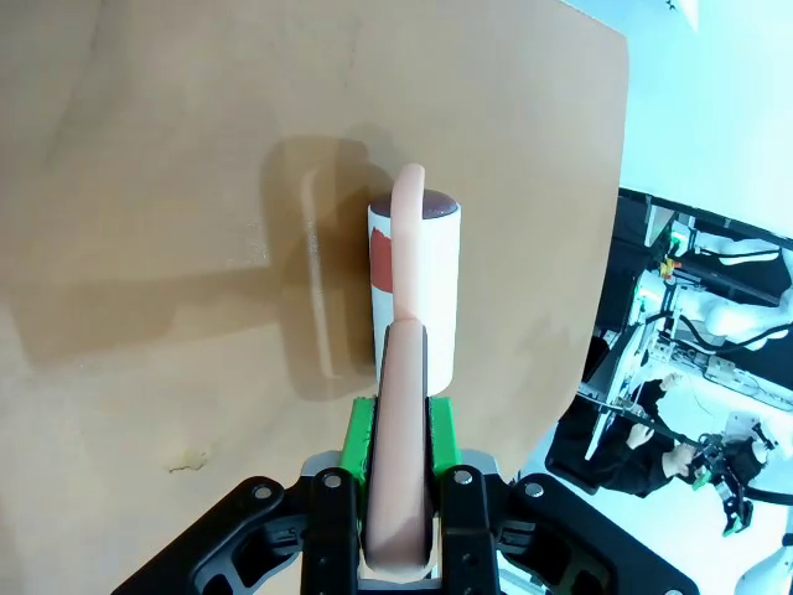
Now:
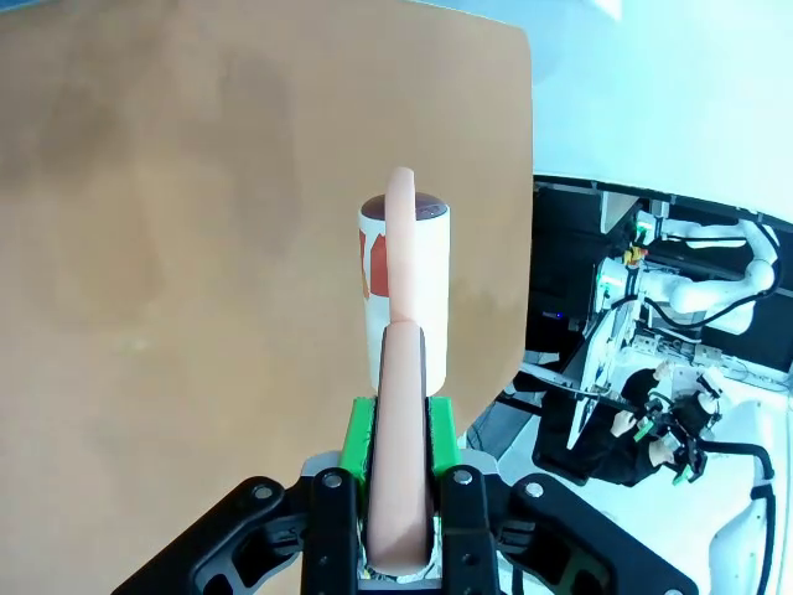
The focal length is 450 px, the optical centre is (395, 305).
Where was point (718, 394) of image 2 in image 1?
[772, 445]
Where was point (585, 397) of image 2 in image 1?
[609, 410]
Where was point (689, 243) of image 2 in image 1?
[722, 259]
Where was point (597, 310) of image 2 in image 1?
[631, 323]
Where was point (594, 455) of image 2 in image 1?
[608, 466]
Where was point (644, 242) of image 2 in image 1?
[677, 253]
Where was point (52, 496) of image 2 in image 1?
out of view
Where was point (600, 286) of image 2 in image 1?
[636, 300]
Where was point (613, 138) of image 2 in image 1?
[674, 153]
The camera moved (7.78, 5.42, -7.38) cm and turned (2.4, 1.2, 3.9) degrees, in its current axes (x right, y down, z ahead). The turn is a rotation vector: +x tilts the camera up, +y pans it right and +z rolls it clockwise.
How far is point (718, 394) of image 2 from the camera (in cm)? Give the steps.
Same point in image 1: (772, 445)
Lens distortion: too large to triangulate
Depth by eye ≈ 55.7 cm
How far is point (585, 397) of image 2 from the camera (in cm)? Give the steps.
Same point in image 1: (609, 410)
Lens distortion: too large to triangulate
Depth by eye ≈ 172.1 cm
